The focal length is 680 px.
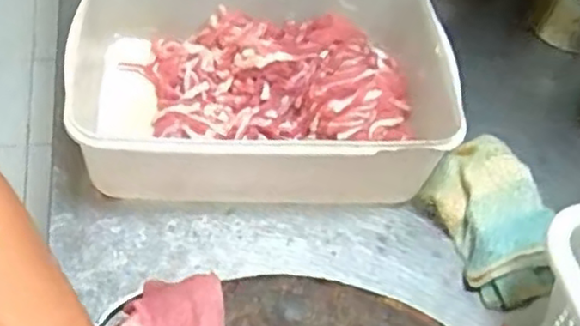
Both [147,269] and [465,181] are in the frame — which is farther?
[465,181]

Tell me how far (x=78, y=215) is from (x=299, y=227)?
0.226m

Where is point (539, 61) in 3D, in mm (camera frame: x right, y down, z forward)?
(330, -137, 945)

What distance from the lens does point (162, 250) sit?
0.669 meters

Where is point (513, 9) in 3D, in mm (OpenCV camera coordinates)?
(295, -205, 939)

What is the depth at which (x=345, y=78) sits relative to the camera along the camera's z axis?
74.9 centimetres

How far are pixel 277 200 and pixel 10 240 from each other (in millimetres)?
377

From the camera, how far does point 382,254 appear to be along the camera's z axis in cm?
70.4

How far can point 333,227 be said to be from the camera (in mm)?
708

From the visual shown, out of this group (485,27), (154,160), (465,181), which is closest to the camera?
(154,160)

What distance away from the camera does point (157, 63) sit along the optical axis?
0.793 meters

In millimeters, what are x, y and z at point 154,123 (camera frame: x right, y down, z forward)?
(-153, -44, 749)

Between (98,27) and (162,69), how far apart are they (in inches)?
3.95

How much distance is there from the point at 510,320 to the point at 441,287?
0.228ft

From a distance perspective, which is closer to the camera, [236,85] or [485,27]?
[236,85]

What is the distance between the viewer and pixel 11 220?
0.357 meters

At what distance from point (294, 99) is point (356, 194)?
0.433 ft

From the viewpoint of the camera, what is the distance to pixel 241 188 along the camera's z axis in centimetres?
67.4

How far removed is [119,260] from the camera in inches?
26.01

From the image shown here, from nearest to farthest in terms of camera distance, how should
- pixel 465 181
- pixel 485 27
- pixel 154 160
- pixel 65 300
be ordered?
1. pixel 65 300
2. pixel 154 160
3. pixel 465 181
4. pixel 485 27

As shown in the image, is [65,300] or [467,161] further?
[467,161]

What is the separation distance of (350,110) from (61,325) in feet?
1.452

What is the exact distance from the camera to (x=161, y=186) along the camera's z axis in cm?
67.5
